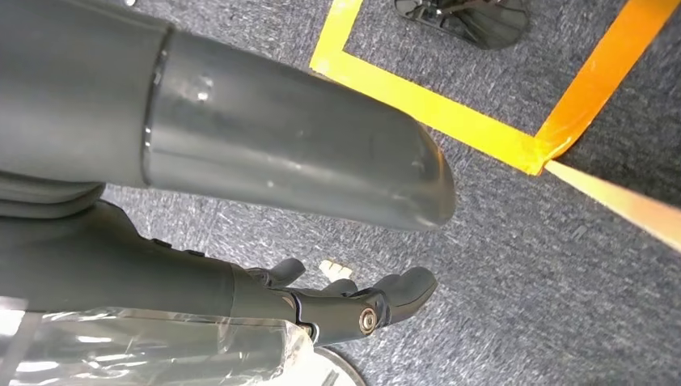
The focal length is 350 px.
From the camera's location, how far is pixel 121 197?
1005 mm

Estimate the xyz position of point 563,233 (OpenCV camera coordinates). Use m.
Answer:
(0.367, 0.067, 0.570)

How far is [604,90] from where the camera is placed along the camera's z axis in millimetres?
520

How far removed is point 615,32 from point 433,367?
0.651 metres

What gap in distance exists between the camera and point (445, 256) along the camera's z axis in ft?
2.147

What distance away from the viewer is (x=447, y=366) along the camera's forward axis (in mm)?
682

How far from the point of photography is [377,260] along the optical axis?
2.337ft

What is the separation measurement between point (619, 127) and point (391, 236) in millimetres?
406

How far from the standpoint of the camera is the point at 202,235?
899 mm

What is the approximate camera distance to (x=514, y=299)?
2.016 ft

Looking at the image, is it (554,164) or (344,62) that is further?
(344,62)

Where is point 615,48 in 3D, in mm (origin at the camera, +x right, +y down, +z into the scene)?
(401, -212, 508)

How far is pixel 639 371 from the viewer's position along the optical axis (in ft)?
1.815

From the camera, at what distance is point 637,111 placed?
0.508 meters

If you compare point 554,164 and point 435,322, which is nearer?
point 554,164

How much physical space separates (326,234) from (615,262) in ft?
1.674

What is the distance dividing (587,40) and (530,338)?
49.7 cm

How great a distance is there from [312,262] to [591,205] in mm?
531

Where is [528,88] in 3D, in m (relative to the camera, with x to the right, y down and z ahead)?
(0.302, -0.168, 0.559)

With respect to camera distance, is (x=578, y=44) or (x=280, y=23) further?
(x=280, y=23)

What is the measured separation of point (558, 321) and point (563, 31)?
0.472 metres
